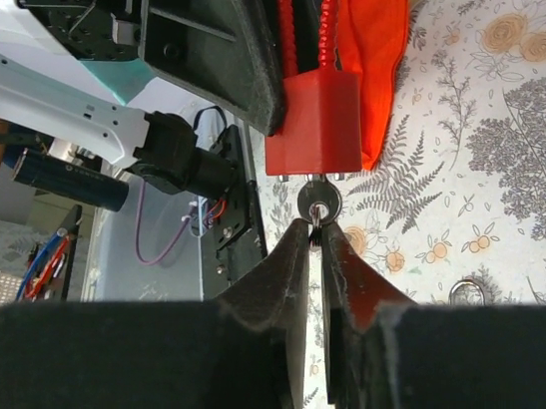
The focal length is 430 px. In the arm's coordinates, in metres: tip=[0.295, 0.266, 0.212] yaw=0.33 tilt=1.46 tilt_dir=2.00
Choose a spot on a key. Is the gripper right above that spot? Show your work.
Key: at (321, 197)
Spot straight below the gripper: (544, 321)
Gap right in the picture ~ 0.012 m (measured parallel to the ground, though from here the point appears left of the landing spot)
Gap up in the picture ~ 0.003 m
Picture right, in the arm's axes = (cos(yaw), sin(yaw)) = (cos(0.33), sin(0.33)) = (0.946, 0.324)
Picture up, in the arm's axes = (-sin(yaw), cos(yaw)) = (-0.324, 0.946)
Move = gap right * picture right + gap up * picture up = 0.012 * (0.946, 0.324) + 0.003 * (-0.324, 0.946) = (0.010, 0.007) m
New position = tip + move = (0.295, 0.266) + (0.010, 0.007) = (0.305, 0.273) m
Length of the move = sqrt(0.010**2 + 0.007**2) = 0.012 m
Lined up (within 0.02 m)? 0.012 < 0.02, so yes
